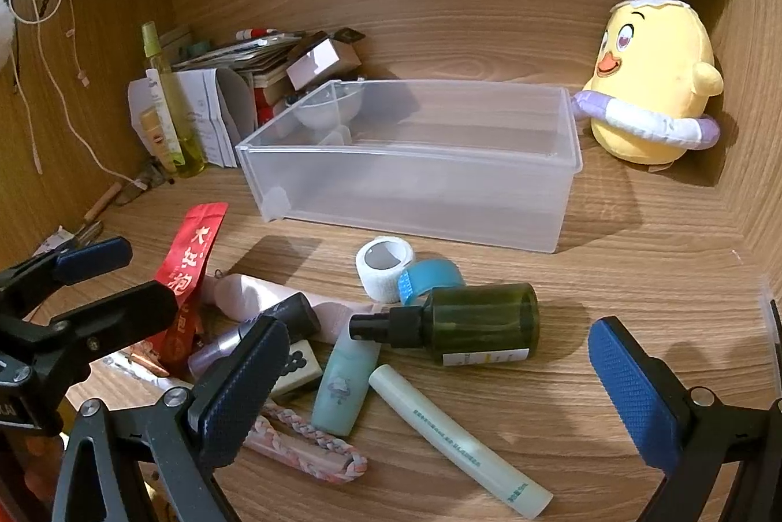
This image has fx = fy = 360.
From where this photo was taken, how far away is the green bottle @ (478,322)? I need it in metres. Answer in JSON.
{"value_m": 0.161}

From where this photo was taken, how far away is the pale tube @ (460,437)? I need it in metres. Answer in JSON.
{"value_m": 0.137}

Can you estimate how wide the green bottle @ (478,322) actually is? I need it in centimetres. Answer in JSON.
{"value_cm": 4.0}

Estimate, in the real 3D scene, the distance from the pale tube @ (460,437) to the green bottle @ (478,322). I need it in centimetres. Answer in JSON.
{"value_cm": 5.5}

